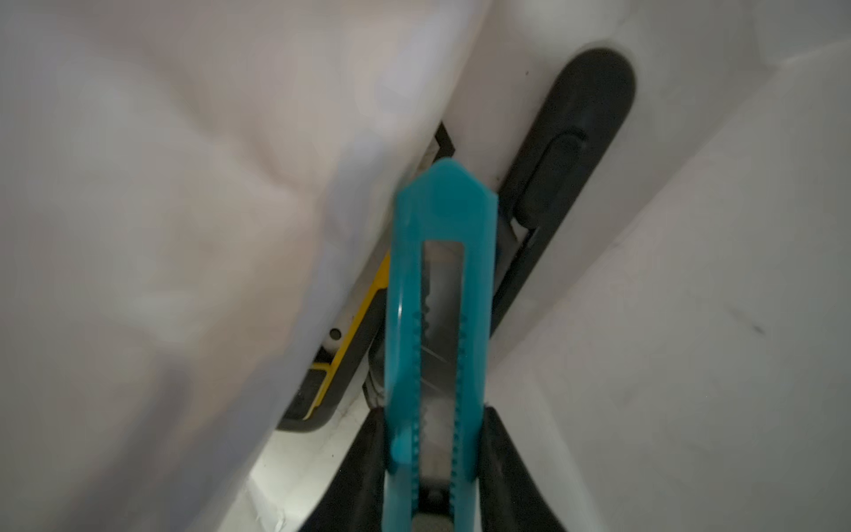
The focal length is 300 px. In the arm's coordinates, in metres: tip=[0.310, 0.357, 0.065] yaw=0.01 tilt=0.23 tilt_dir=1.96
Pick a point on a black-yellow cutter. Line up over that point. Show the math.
Black-yellow cutter: at (351, 359)
Going straight down, the gripper lands at: (428, 429)
Error right in the picture ≈ -0.039 m
Error up in the picture ≈ -0.005 m (as if seen from straight overhead; perspective puts the point's pixel above the landing spot)
Picture right, in the arm's axes = (cos(yaw), sin(yaw)) = (cos(0.01), sin(0.01)) = (1.000, 0.010)
Picture up, in the arm's axes = (-sin(yaw), cos(yaw)) = (-0.010, 1.000)
Move = error right × picture right + error up × picture up = -0.039 × (1.000, 0.010) + (-0.005) × (-0.010, 1.000) = (-0.039, -0.005) m
Goal = tip + move = (0.310, 0.357) + (-0.039, -0.005) = (0.271, 0.352) m
Distance to move = √((-0.039)² + (-0.005)²) = 0.039 m
Already lined up (within 0.02 m)? 0.039 ≥ 0.02, so no
